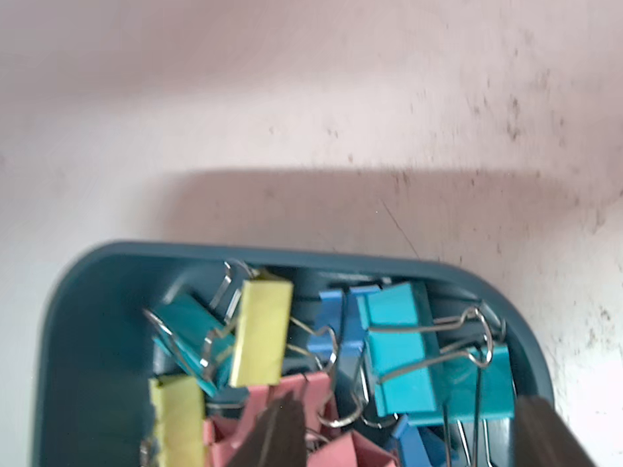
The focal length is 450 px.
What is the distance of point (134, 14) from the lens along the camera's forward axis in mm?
318

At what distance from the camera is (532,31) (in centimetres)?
20.5

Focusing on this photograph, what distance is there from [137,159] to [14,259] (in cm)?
11.5

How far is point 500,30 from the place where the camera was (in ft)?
0.697

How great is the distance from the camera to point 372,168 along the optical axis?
249mm

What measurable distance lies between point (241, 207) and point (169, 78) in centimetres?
9.4

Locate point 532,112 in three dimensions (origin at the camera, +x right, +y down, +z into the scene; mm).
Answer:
(114, -58, 208)

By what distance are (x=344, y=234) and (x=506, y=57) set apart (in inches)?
5.04

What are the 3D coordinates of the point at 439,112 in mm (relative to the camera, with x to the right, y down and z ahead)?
(70, -62, 230)

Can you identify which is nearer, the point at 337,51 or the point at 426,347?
the point at 426,347

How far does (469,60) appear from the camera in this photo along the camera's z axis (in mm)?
221

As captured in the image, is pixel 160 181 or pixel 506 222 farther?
pixel 160 181

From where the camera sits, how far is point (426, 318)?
221 mm

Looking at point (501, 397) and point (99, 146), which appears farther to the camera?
point (99, 146)

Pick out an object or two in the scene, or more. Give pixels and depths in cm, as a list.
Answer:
- storage box [77, 324]: 28.6 cm

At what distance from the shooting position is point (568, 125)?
20.0cm

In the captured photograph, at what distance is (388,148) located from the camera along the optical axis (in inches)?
9.61

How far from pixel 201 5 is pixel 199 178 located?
0.104 meters
